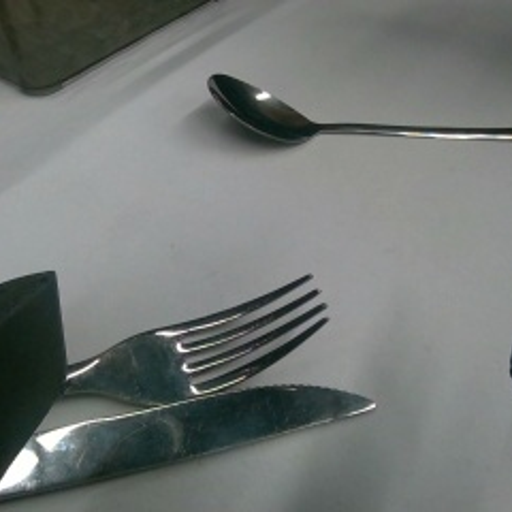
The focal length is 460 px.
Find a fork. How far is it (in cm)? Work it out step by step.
Position in the image: (165, 368)
Edge pixels: (87, 394), (317, 314)
Size in pixels = √((317 − 87)² + (394 − 314)²) = 244 px
Actual size ≈ 7.3 cm
Depth = focal length × actual size / size in pixels = 460 × 7.3 / 244 = 13.8 cm
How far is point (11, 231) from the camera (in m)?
0.160
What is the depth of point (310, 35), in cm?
26.9
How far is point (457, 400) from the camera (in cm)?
13.8
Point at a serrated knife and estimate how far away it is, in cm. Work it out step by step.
Position in the image: (86, 453)
Edge pixels: (172, 404), (185, 460)
Size in pixels = √((185 − 172)² + (460 − 404)²) = 57 px
Actual size ≈ 1.5 cm
Depth = focal length × actual size / size in pixels = 460 × 1.5 / 57 = 12.1 cm
